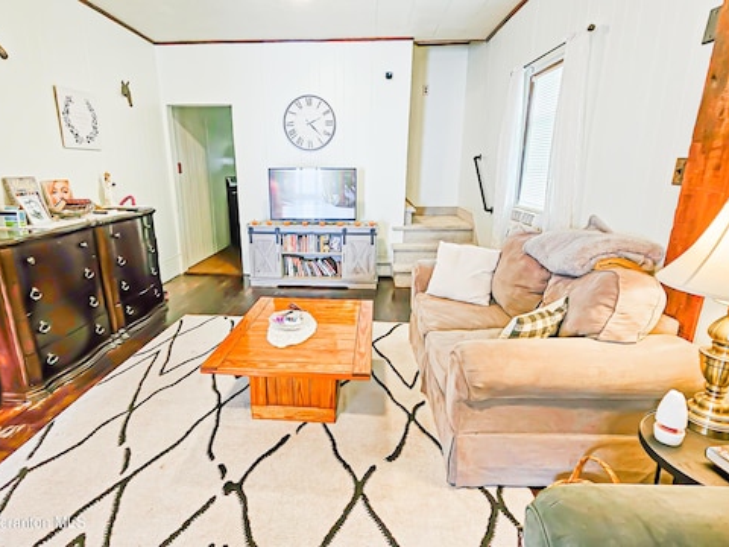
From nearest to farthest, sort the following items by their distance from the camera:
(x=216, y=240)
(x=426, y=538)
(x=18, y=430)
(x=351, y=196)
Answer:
(x=426, y=538), (x=18, y=430), (x=351, y=196), (x=216, y=240)

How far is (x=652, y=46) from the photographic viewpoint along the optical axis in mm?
1937

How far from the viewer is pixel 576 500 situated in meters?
0.76

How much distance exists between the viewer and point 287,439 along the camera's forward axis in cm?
186

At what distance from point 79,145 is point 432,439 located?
331cm

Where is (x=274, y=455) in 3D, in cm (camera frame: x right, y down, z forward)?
(-41, 81, 176)

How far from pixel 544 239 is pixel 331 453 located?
160cm

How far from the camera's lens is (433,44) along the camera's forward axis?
4526 mm

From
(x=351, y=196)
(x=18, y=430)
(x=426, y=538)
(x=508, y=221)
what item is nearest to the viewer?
(x=426, y=538)

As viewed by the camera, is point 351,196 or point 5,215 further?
point 351,196

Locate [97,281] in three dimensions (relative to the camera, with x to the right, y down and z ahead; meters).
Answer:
(-1.82, 0.06, 2.63)

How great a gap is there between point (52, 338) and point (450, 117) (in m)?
4.51

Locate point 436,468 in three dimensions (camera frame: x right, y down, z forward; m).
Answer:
(0.30, 0.83, 1.73)

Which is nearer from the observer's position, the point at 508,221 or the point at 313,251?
the point at 508,221

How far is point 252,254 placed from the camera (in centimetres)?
424

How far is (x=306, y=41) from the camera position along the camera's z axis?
412 centimetres

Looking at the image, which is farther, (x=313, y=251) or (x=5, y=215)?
(x=313, y=251)

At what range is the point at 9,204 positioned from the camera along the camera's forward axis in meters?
2.38

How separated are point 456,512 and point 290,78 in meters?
4.17

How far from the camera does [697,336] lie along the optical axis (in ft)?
5.68

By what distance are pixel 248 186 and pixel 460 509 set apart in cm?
389

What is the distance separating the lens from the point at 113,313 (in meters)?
2.79

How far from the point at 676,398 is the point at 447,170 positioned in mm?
4179
